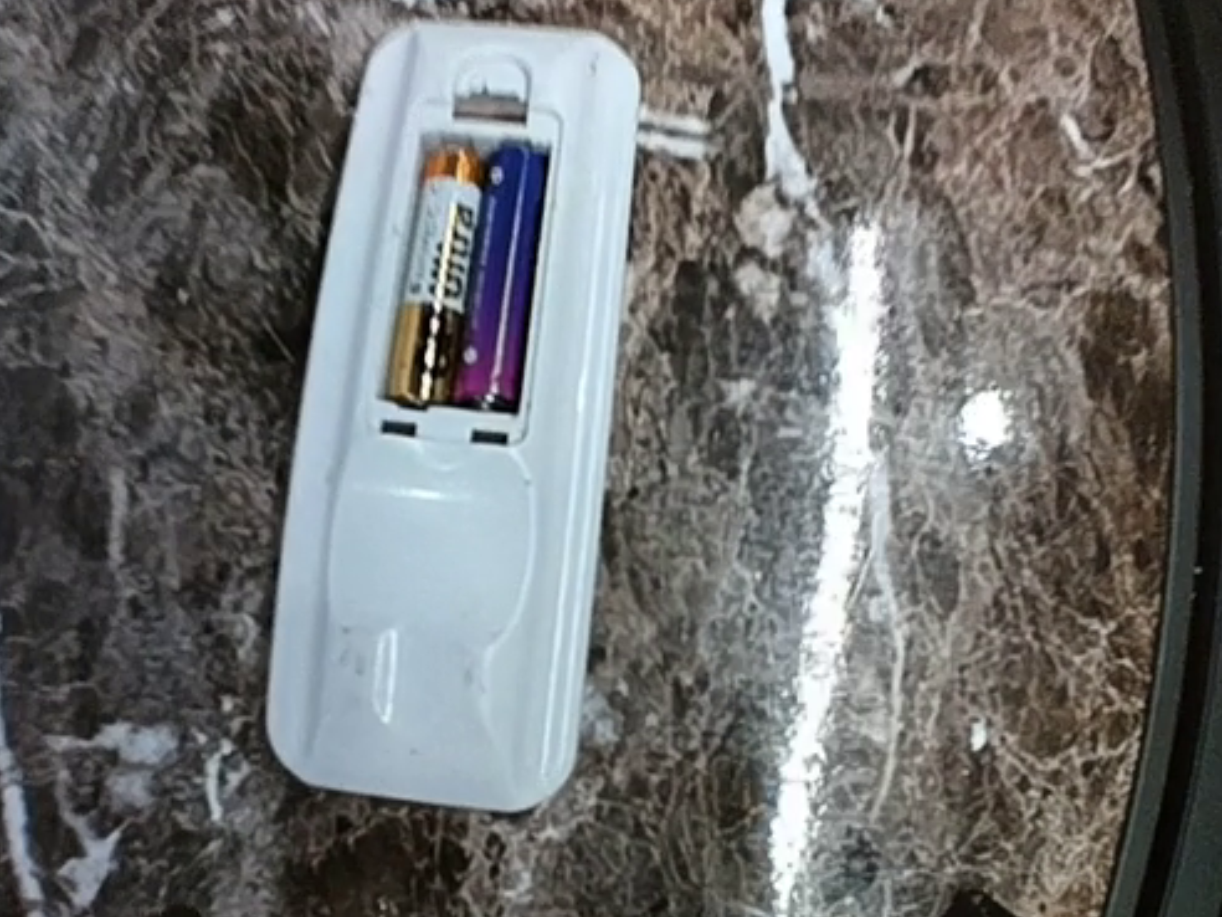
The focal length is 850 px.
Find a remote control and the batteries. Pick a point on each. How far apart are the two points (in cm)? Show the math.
Remote control: pixel (440, 533), depth ≈ 12.3 cm
Batteries: pixel (460, 277), depth ≈ 12.7 cm
Gap in the image plane ≈ 3.9 cm
Depth gap = 12.7 - 12.3 = 0.4 cm
Total distance = √(gap in the image plane² + depth gap²) = √(3.9² + 0.4²) = 3.9 cm
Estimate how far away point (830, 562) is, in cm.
14.4
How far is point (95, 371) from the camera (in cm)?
14.4
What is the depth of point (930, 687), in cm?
14.3
